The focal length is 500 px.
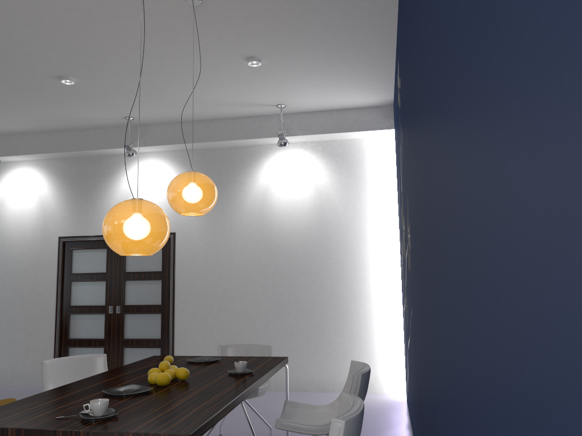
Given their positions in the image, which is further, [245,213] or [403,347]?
[245,213]

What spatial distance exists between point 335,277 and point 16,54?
4209 millimetres

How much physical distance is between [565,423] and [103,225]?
249 centimetres

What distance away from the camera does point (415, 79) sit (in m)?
2.52

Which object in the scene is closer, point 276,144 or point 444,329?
point 444,329

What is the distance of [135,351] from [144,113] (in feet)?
10.3

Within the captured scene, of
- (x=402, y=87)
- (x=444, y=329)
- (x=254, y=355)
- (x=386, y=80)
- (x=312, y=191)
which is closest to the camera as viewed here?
(x=444, y=329)

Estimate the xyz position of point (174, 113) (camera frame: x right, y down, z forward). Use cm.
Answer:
(-148, -132, 637)

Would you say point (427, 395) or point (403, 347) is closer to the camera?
point (427, 395)

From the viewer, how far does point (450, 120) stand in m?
1.34

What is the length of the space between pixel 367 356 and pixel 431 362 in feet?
13.4

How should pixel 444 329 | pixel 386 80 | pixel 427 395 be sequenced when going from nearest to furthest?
pixel 444 329, pixel 427 395, pixel 386 80

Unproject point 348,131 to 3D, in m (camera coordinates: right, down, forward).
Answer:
(0.72, -1.08, 6.27)

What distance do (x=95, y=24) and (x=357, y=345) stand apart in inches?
177

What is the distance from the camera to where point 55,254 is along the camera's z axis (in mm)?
7137

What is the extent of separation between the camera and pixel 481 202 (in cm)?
97

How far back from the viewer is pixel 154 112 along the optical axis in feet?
20.7

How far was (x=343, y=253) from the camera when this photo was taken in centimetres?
640

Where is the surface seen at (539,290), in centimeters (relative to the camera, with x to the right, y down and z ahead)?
(31, 9, 63)

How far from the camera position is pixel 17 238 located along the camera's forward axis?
7276 millimetres

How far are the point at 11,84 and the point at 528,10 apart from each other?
586 centimetres

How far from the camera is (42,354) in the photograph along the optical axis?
6.99 m

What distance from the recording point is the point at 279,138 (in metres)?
6.09
